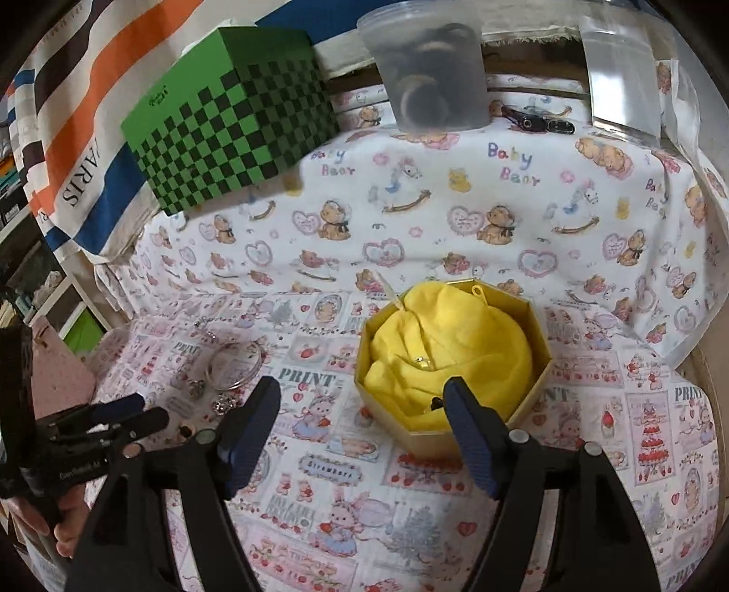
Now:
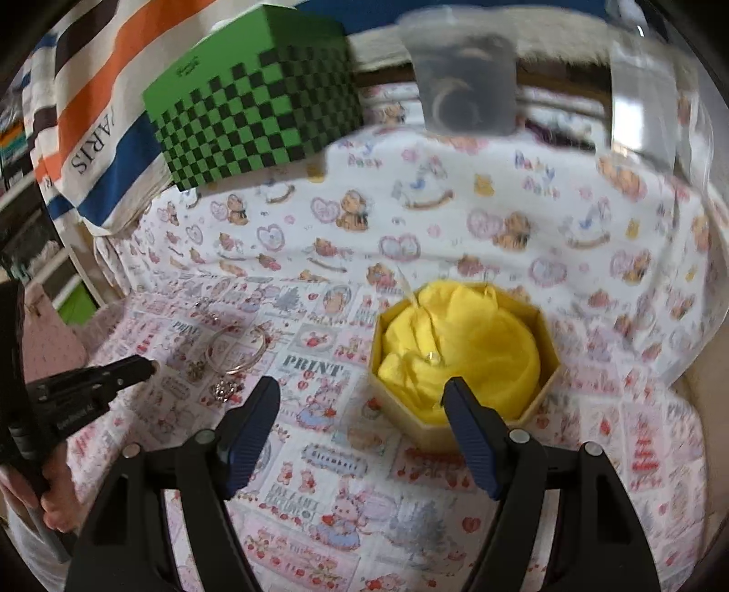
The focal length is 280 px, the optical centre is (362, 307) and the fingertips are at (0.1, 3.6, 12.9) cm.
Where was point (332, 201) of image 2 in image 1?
[312, 212]
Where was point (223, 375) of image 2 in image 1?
[222, 392]
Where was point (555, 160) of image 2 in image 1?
[531, 146]
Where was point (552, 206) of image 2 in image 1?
[533, 194]
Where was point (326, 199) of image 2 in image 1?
[306, 211]
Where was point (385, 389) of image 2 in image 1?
[372, 397]
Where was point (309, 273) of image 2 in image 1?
[300, 284]
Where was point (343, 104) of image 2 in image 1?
[315, 113]
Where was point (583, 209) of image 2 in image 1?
[567, 194]
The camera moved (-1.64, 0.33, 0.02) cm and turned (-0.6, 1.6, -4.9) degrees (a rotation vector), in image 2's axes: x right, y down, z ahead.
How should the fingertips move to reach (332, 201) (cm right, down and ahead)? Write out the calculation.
In image 1: (312, 212)
Lens distortion: small
With the camera's turn undone = (312, 212) rotated by (0.6, -1.6, 4.9) degrees = (312, 204)
Shift in x = 312 - 332 = -20 px
Pixels from centre = 312 - 362 = -50 px
Depth = (focal length * move right - pixels from centre * move ahead) / shift = (280 * (-1.64) - (-50) * 0.02) / (-20) = (-459.2 - (-1)) / (-20) = -458.2 / (-20) = 22.9 cm
Right of the camera ~ -2.6 cm
Down from the camera ~ -9.2 cm
From the fingertips = (right, down, depth) - fingertips = (-2.6, -9.2, 22.9) - (0.1, 3.6, 12.9) = (-2.7, -12.8, 10.0) cm
Between the fingers? no
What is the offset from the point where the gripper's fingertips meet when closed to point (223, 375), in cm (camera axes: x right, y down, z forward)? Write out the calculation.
In image 1: (222, 392)
Lens distortion: too large to triangulate
Estimated depth ~ 22.3 cm
Right of the camera ~ -12.5 cm
Down from the camera ~ 6.1 cm
From the fingertips = (right, down, depth) - fingertips = (-12.5, 6.1, 22.3) - (0.1, 3.6, 12.9) = (-12.6, 2.5, 9.4) cm
Between the fingers? no
